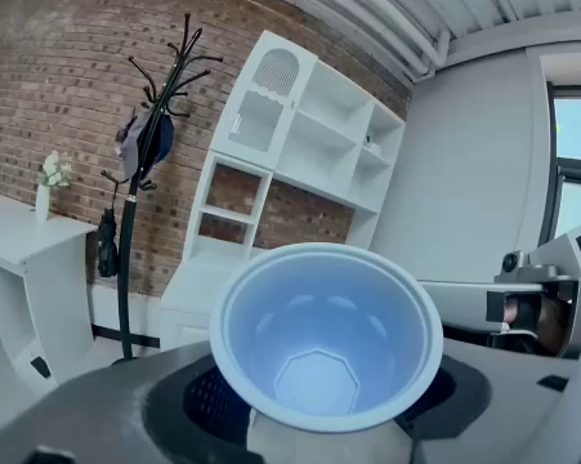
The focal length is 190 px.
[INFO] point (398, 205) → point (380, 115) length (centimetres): 65.3
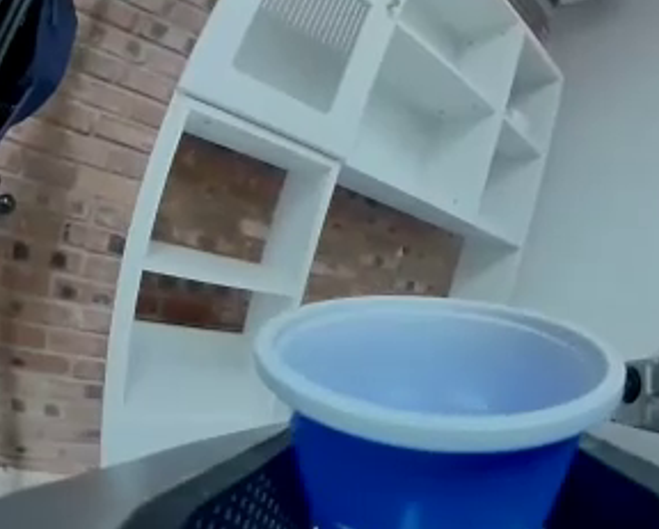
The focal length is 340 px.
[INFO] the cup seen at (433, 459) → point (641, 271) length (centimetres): 127.6
